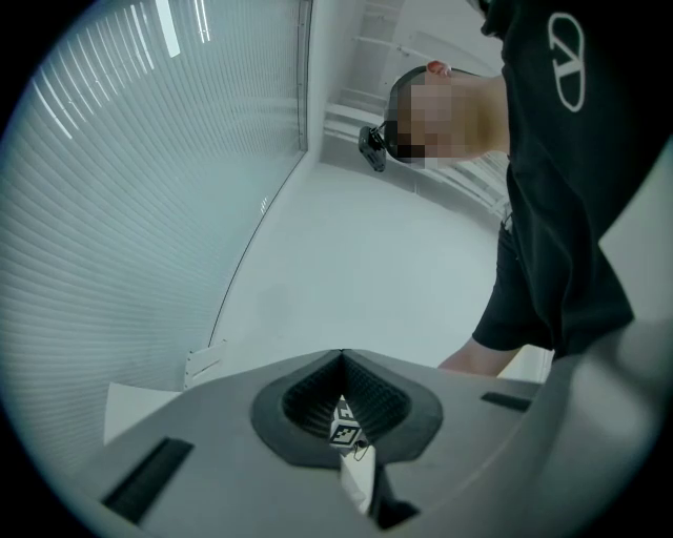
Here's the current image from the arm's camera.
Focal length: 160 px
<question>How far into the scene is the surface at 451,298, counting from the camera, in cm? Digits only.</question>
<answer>121.2</answer>
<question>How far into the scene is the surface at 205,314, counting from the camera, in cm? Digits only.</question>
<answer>60.9</answer>
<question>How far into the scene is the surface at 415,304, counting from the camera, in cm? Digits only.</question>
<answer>115.8</answer>
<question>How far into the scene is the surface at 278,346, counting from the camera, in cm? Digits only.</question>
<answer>94.9</answer>
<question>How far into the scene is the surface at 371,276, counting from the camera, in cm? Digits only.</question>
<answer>118.5</answer>
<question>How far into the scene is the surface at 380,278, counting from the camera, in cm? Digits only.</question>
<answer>118.7</answer>
